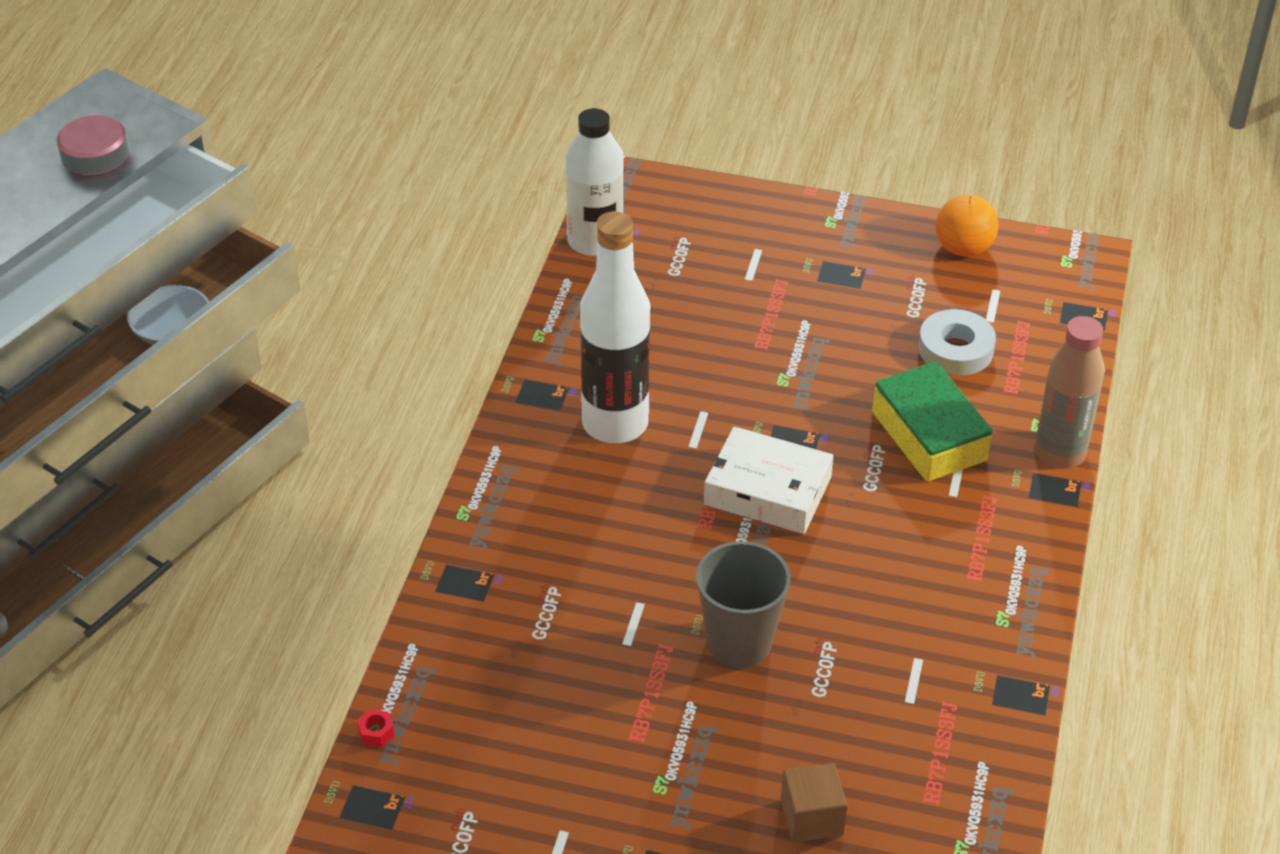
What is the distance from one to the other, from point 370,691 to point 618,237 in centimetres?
42.3

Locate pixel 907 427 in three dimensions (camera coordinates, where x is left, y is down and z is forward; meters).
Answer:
(-0.237, 0.000, 1.924)

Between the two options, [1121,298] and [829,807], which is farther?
[1121,298]

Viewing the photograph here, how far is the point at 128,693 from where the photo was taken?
2.785 meters

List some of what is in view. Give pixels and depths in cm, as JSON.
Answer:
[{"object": "cup", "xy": [741, 588], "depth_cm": 178.6}, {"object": "block", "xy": [813, 802], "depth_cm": 163.2}]

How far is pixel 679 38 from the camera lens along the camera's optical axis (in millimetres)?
3809

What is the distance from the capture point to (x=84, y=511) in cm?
278.8

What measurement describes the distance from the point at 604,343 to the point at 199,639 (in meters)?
1.175

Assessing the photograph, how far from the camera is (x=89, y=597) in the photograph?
280.1 cm

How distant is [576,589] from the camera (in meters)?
1.831

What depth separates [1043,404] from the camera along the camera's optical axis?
190.9 cm

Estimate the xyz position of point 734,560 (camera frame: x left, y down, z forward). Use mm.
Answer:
(-77, 108, 1767)

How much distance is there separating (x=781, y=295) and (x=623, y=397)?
10.10 inches

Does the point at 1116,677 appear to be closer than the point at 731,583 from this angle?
No

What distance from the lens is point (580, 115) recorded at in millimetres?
2052

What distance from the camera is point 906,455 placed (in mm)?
1942

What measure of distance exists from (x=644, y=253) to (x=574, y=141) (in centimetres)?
13.9

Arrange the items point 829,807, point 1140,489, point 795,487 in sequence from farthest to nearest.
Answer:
point 1140,489 > point 795,487 > point 829,807
